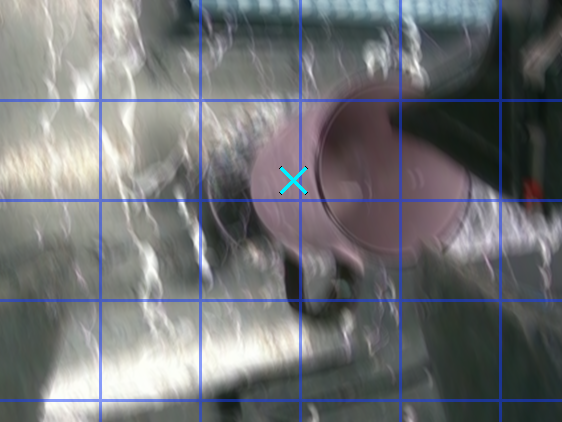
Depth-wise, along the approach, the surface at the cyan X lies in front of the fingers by 9.4 cm.
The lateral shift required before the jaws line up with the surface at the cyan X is 2.2 cm to the right.
